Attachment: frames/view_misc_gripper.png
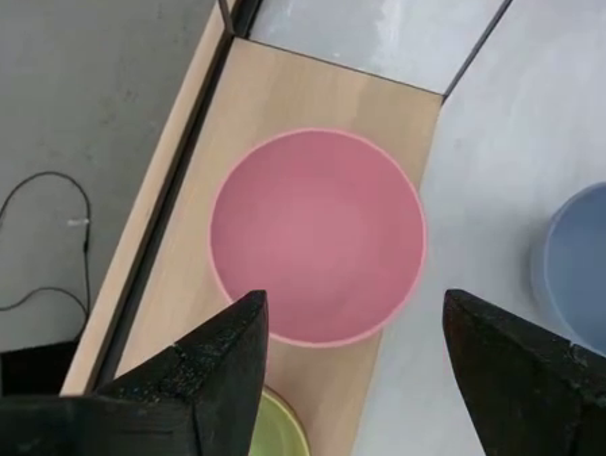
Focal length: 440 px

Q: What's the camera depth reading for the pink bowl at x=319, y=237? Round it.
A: 36 cm
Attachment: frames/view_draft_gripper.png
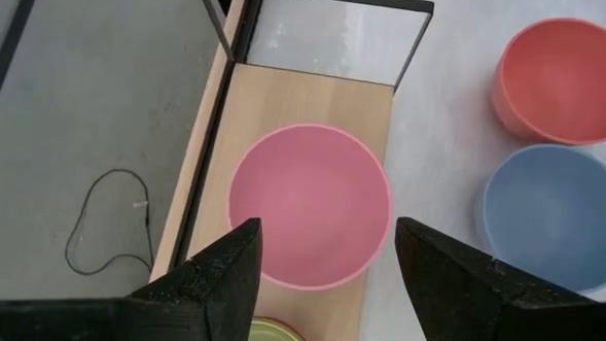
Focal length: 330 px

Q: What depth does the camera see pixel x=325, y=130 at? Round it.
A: 31 cm
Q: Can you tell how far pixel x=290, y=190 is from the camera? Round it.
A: 36 cm
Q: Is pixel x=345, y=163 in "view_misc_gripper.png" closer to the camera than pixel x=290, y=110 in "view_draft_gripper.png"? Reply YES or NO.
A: YES
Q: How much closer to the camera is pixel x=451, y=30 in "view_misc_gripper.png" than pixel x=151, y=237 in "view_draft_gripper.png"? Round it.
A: 78 cm
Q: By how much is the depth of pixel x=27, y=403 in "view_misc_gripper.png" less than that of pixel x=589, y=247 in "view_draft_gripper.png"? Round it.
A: 32 cm
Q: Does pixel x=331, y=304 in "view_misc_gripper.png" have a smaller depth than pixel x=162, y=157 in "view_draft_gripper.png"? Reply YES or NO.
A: YES
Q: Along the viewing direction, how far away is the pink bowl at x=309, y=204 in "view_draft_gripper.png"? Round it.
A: 37 cm
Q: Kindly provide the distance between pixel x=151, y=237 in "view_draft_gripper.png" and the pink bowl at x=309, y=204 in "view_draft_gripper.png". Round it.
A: 106 cm
